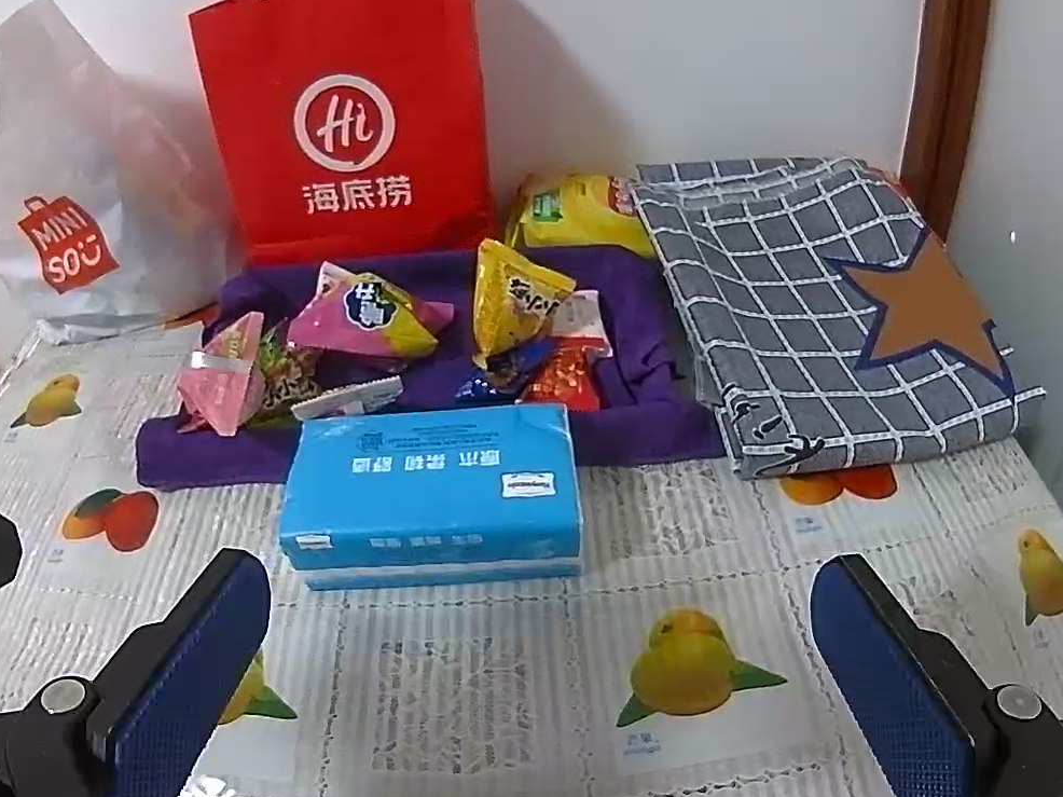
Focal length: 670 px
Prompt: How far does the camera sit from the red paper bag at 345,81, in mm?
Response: It's about 468 mm away.

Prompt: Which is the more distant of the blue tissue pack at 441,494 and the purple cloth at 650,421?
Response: The purple cloth is more distant.

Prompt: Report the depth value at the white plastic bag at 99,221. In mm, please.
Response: Close to 466 mm.

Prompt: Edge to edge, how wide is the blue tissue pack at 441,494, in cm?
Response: My estimate is 9.3 cm.

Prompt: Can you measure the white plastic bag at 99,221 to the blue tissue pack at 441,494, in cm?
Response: It comes to 40.3 cm.

